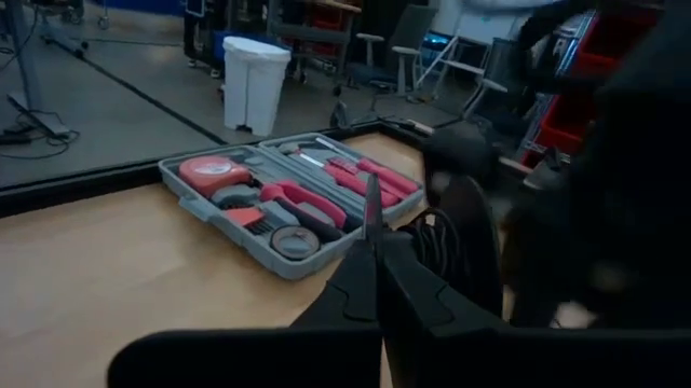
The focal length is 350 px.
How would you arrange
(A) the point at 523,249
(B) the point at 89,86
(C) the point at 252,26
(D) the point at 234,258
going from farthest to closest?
(C) the point at 252,26
(B) the point at 89,86
(D) the point at 234,258
(A) the point at 523,249

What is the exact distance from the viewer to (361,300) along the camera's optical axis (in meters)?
0.068

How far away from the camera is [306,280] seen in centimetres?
28.9

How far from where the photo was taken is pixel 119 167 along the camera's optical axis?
0.340 meters

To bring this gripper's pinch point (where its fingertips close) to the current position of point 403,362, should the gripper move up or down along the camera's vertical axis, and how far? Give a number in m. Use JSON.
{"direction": "down", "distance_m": 0.018}

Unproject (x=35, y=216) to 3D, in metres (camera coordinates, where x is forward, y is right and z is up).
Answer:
(0.281, -0.254, -0.016)

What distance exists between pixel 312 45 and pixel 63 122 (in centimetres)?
231.8

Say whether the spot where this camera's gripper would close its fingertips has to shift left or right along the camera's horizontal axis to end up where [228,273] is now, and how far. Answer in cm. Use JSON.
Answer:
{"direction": "left", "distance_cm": 10.4}

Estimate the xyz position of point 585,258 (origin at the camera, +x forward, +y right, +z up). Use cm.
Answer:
(12.5, 8.6, -2.2)

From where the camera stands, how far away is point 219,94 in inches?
126.78

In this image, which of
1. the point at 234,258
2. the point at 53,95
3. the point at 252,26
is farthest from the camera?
the point at 252,26

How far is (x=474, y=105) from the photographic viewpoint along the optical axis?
3.063 m

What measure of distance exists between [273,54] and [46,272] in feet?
7.601

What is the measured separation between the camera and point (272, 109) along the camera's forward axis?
8.403ft

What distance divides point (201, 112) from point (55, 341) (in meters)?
2.800

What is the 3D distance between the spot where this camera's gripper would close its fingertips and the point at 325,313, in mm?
48

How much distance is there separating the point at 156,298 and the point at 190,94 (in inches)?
126.64

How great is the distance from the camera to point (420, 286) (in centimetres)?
7.5

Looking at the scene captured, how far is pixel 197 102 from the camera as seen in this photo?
2890 mm

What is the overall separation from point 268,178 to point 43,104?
2.739 metres

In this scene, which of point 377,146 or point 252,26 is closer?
point 377,146

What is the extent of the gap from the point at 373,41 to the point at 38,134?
99.95 inches

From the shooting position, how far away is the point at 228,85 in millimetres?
2470

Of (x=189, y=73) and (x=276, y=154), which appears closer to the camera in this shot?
(x=276, y=154)

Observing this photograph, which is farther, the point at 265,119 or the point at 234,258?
the point at 265,119

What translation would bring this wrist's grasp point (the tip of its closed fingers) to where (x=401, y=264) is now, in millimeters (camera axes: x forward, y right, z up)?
(-22, 3, 2)

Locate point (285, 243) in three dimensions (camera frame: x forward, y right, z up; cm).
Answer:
(29.7, -5.3, -3.9)
